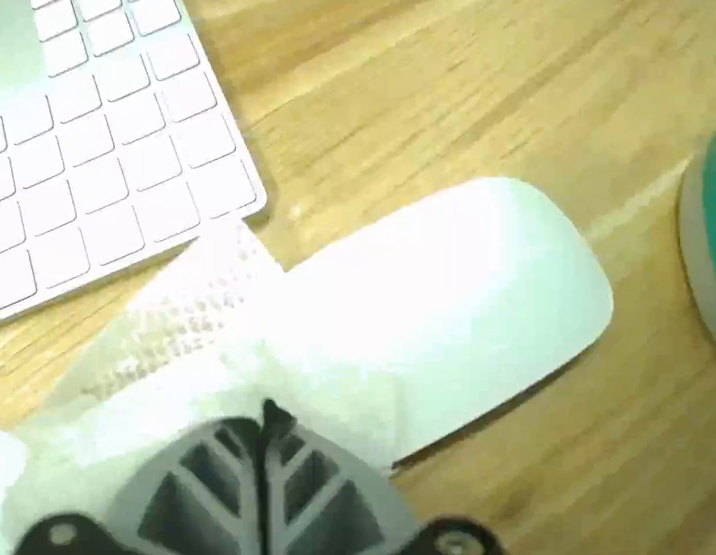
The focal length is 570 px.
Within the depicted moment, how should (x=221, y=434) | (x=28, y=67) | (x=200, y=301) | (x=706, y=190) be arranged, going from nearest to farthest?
(x=221, y=434), (x=200, y=301), (x=706, y=190), (x=28, y=67)

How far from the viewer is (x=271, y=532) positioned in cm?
8.6

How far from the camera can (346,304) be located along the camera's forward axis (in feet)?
0.492

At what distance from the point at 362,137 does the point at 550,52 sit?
76 mm

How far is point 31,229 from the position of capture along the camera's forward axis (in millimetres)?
165

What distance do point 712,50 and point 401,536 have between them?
0.216 m

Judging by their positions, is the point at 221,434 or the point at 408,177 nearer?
the point at 221,434

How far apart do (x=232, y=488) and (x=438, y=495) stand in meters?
0.076

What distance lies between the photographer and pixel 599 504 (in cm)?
15.5

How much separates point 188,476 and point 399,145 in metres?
0.131

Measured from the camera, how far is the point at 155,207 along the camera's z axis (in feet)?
0.551

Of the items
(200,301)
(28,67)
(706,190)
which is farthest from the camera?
(28,67)

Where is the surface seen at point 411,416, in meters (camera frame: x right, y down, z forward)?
(0.014, 0.034, 0.141)

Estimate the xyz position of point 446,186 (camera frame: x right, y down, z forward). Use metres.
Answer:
(0.029, -0.029, 0.183)

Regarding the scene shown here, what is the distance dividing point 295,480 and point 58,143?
144mm

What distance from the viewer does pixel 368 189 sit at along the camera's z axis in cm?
18.2

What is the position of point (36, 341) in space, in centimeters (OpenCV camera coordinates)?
(-9.8, 2.0, 16.0)

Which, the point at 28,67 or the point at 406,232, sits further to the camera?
the point at 28,67

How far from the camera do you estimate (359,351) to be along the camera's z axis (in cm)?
14.4

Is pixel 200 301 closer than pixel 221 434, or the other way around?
pixel 221 434

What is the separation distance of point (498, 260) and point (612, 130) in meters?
0.072

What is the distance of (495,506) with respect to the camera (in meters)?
0.153

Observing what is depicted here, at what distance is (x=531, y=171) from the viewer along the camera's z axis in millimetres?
186
